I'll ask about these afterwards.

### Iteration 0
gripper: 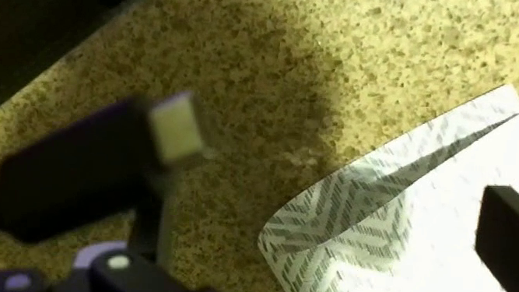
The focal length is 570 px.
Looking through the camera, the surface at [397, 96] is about 13.3 inches away.
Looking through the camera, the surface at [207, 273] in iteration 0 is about 15.0 inches away.

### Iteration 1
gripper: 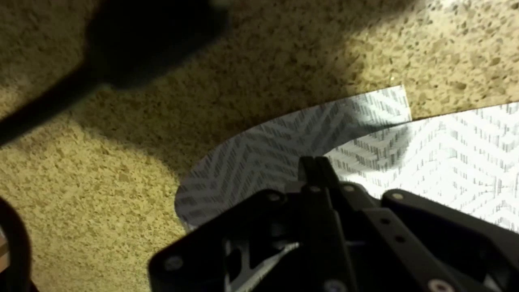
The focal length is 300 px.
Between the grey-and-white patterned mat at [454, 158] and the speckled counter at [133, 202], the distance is 10.1 inches.
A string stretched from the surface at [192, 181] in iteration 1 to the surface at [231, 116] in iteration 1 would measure 2.0 inches.
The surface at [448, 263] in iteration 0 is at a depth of 12.8 inches.
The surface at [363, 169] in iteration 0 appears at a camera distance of 13.8 inches.
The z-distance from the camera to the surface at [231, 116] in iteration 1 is 8.1 inches.
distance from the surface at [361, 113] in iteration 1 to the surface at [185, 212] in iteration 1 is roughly 5.3 inches
